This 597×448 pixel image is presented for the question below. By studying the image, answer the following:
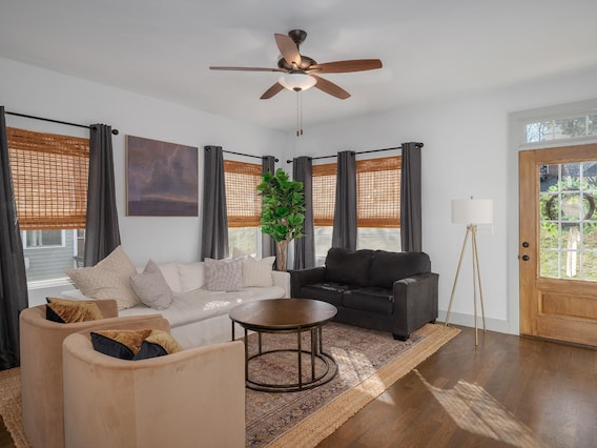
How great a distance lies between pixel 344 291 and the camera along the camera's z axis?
450cm

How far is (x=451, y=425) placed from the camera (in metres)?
2.40

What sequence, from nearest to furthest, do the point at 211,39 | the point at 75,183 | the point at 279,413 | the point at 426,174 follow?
the point at 279,413 → the point at 211,39 → the point at 75,183 → the point at 426,174

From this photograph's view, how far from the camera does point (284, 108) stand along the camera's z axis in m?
5.12

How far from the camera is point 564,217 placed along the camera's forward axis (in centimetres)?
395

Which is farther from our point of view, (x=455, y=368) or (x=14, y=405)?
(x=455, y=368)

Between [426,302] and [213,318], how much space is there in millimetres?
2424

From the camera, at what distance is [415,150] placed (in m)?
4.93

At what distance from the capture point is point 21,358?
233 centimetres

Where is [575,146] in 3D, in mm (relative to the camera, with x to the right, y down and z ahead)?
(2941, -821, 3855)

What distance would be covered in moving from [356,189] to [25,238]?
407 cm

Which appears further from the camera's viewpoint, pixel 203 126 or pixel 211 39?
pixel 203 126

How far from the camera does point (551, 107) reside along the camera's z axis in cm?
400

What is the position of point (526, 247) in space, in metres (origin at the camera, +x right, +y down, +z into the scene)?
(2.61, 0.27, 4.18)

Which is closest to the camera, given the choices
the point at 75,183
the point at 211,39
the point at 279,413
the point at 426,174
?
the point at 279,413

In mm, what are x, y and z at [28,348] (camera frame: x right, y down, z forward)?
(-1543, 714, 2200)

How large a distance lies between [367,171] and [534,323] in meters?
2.87

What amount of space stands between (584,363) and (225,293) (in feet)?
12.1

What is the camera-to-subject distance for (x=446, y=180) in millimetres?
4798

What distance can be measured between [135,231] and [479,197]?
420cm

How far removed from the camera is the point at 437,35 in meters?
3.00

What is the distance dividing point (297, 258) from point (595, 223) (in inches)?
154

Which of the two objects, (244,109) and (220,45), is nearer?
(220,45)
